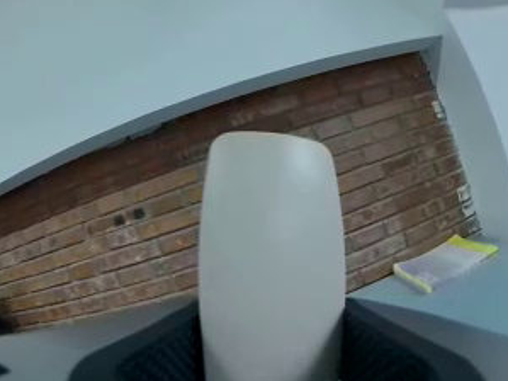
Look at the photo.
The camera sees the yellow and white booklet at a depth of 65.4 cm.
